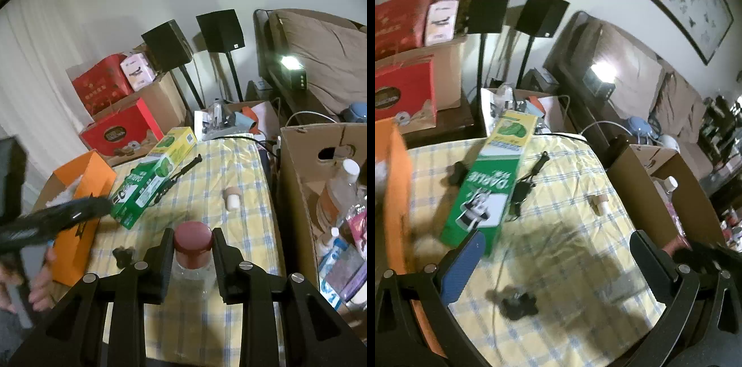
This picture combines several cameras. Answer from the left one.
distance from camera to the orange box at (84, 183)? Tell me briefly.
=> 31 cm, roughly.
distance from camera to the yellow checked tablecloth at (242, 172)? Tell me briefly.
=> 28 cm, roughly.
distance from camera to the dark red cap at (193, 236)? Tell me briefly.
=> 11 cm, roughly.
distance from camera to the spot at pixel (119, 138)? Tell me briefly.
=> 71 cm, roughly.
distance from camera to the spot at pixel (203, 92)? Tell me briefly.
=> 98 cm, roughly.
